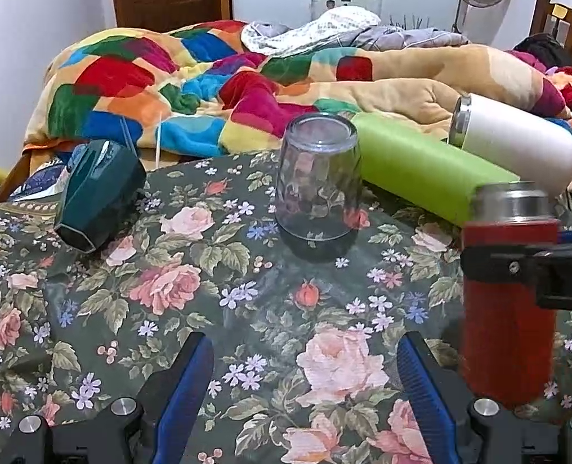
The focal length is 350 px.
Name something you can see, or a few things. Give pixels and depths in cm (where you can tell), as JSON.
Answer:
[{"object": "floral tablecloth", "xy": [204, 315], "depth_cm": 24.3}, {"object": "white cup", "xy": [517, 141], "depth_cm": 27.7}, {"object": "green cup", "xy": [424, 169], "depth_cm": 27.1}, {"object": "dark teal cup", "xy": [97, 198], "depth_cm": 26.6}, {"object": "clear glass", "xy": [318, 188]}, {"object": "red cup", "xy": [508, 304], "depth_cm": 14.5}]

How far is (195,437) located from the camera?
7.15 inches

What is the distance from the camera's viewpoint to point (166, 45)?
81.0cm

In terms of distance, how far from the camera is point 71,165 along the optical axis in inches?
21.62

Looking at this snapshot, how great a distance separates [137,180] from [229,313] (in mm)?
161

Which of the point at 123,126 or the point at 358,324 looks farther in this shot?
the point at 123,126

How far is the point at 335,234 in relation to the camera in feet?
0.943

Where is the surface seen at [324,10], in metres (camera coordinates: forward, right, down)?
(1.557, 0.181, -1.178)

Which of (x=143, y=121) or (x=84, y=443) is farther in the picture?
(x=143, y=121)

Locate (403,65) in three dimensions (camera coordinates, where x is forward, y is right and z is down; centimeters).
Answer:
(68.4, 25.9, -37.9)

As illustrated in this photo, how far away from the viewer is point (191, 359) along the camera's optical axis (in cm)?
9.7

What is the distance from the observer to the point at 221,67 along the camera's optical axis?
0.790 metres

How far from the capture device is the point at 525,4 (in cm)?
121.0

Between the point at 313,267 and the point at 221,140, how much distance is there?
36.2 centimetres

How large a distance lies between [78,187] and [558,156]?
0.453 m

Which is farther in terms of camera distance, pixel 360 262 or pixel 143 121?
pixel 143 121

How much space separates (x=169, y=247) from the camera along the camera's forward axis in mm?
289

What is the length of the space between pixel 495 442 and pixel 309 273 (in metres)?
0.210
